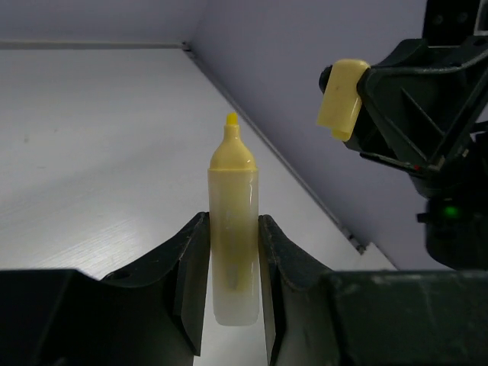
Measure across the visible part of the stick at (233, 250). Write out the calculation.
Physical span ≈ 10.6 cm
Endpoints: (232, 113), (234, 325)
Span in the image = √((234 − 232)² + (325 − 113)²) = 212 px
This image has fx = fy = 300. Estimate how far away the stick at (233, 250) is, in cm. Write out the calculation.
Depth = focal length × physical span ÷ span in the image = 300 × 10.6 ÷ 212 = 15.0 cm
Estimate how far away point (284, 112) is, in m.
0.750
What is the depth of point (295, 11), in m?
0.654
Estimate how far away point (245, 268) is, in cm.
14.7
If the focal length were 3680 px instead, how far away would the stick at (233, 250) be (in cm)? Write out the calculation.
Depth = focal length × physical span ÷ span in the image = 3680 × 10.6 ÷ 212 = 184.0 cm
